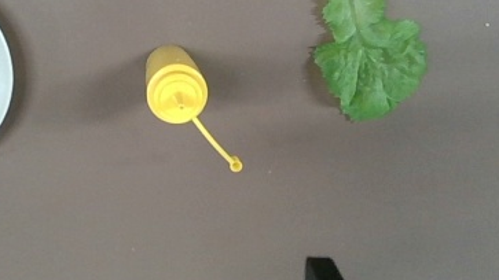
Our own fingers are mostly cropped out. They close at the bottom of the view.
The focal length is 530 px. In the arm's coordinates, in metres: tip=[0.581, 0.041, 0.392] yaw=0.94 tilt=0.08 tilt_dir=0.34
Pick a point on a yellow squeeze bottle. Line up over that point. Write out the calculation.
Yellow squeeze bottle: pixel (175, 81)
Where the gripper would land: (150, 102)
Gap right in the picture ≈ 0.019 m
Gap up in the picture ≈ 0.016 m
Picture right, in the arm's axes = (cos(yaw), sin(yaw)) = (cos(0.94), sin(0.94)) = (0.590, 0.808)
Picture up, in the arm's axes = (-sin(yaw), cos(yaw)) = (-0.808, 0.590)
Move = gap right * picture right + gap up * picture up = 0.019 * (0.590, 0.808) + 0.016 * (-0.808, 0.590) = (-0.002, 0.025) m
New position = tip + move = (0.581, 0.041) + (-0.002, 0.025) = (0.579, 0.066) m
Distance to move = sqrt((-0.002)^2 + 0.025^2) = 0.025 m
Already lined up (within 0.02 m)? 0.025 >= 0.02, so no
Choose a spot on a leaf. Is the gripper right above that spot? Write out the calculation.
Leaf: pixel (373, 66)
Where the gripper would land: (150, 102)
Gap right in the picture ≈ 0.233 m
Gap up in the picture ≈ 0.003 m
Picture right, in the arm's axes = (cos(yaw), sin(yaw)) = (cos(0.94), sin(0.94)) = (0.590, 0.808)
Picture up, in the arm's axes = (-sin(yaw), cos(yaw)) = (-0.808, 0.590)
Move = gap right * picture right + gap up * picture up = 0.233 * (0.590, 0.808) + 0.003 * (-0.808, 0.590) = (0.135, 0.190) m
New position = tip + move = (0.581, 0.041) + (0.135, 0.190) = (0.716, 0.231) m
Distance to move = sqrt(0.135^2 + 0.190^2) = 0.233 m
Lined up (within 0.02 m)? 0.233 >= 0.02, so no
